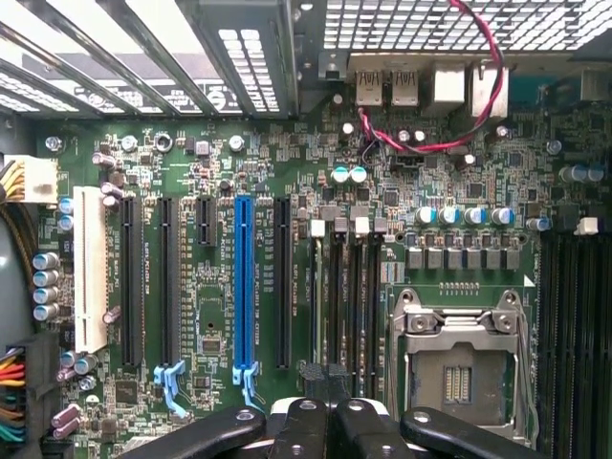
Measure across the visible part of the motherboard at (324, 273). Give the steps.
True size ≈ 26.3 cm
Opposite edges: (57, 282), (538, 266)
Apparent size = sqrt((538 - 57)^2 + (282 - 266)^2) = 481 px
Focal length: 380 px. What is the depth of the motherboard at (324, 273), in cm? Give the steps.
Depth = focal length * true size / apparent size = 380 * 26.3 / 481 = 20.8 cm
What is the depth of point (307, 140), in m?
0.202
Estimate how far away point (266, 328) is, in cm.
20.6
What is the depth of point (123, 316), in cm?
19.9
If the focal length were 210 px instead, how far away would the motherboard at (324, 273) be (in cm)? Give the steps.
Depth = focal length * true size / apparent size = 210 * 26.3 / 481 = 11.5 cm
